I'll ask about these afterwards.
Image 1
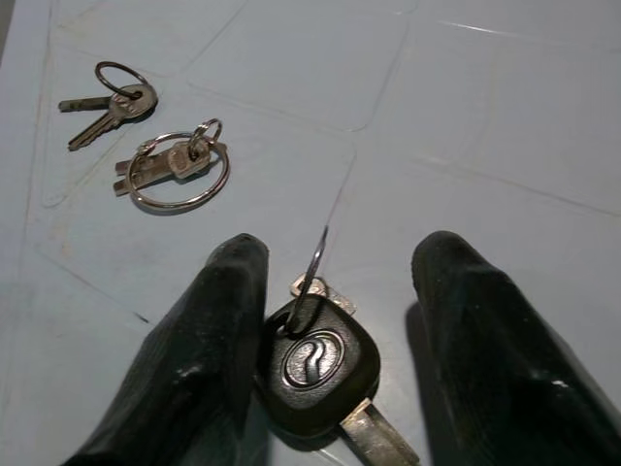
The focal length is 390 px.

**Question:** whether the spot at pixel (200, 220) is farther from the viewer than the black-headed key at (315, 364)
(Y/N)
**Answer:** Y

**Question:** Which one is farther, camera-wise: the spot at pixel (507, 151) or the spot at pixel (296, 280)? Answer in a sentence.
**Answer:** Between the spot at pixel (507, 151) and the spot at pixel (296, 280), the one lying at greater depth is the spot at pixel (507, 151).

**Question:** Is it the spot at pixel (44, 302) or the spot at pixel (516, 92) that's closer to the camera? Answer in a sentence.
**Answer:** The nearer to the camera, of the spot at pixel (44, 302) and the spot at pixel (516, 92), is the spot at pixel (44, 302).

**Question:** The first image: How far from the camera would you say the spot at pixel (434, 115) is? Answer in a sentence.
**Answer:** Along the camera's viewing axis, the spot at pixel (434, 115) is 6.7 in out.

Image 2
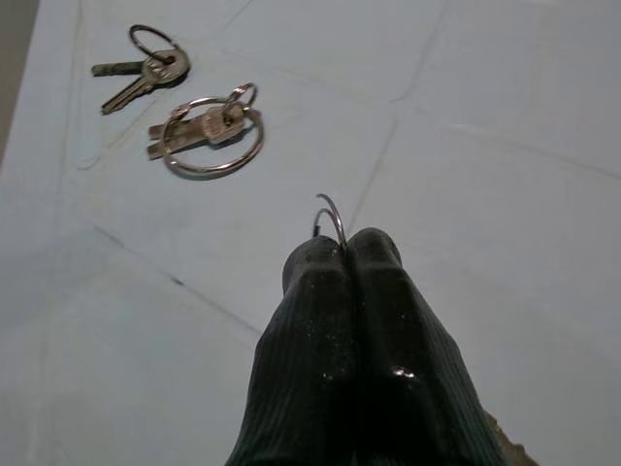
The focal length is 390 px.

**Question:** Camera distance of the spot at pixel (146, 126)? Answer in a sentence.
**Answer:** In camera coordinates, the spot at pixel (146, 126) has a depth of 6.8 in.

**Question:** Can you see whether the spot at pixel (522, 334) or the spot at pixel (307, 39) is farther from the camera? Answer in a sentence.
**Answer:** Of the spot at pixel (522, 334) and the spot at pixel (307, 39), the more remote from the camera is the spot at pixel (307, 39).

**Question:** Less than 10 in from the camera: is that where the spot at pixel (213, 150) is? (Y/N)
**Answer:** Y

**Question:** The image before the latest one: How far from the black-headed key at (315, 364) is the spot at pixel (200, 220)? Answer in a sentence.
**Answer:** A string stretched from the spot at pixel (200, 220) to the black-headed key at (315, 364) would measure 2.9 in.

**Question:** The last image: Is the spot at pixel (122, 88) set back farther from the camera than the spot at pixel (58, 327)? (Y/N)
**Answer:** Y

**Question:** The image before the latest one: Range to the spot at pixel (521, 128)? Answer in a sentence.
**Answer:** The spot at pixel (521, 128) lies at roughly 6.4 in from the camera.

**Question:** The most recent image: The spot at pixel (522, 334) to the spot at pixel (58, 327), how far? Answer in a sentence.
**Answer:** A string stretched from the spot at pixel (522, 334) to the spot at pixel (58, 327) would measure 5.5 in.

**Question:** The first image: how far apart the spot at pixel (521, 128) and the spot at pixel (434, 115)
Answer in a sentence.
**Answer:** Taking depth into account, the spot at pixel (521, 128) and the spot at pixel (434, 115) are 1.4 in apart.

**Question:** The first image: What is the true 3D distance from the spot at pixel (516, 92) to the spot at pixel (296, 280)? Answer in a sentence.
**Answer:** Going straight from the spot at pixel (516, 92) to the spot at pixel (296, 280) covers 5.4 in.

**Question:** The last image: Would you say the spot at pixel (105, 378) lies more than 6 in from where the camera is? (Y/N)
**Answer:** N

